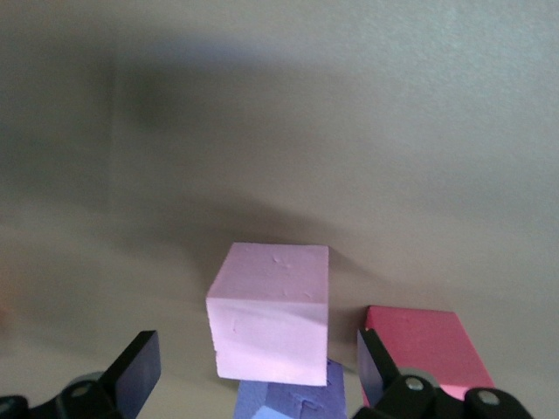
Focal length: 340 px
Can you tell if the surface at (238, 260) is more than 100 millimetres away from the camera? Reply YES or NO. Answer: YES
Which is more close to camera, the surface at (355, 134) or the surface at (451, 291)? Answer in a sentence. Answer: Of the surface at (451, 291) and the surface at (355, 134), the one nearer the lens is the surface at (355, 134).
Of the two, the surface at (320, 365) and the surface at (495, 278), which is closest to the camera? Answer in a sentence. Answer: Looking at the surface at (320, 365) and the surface at (495, 278), the camera sits closer to the surface at (320, 365).
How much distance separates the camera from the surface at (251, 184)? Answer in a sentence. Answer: The surface at (251, 184) appears at a camera distance of 207 millimetres.
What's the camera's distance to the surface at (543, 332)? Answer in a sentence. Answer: From the lens, the surface at (543, 332) is about 227 millimetres away.
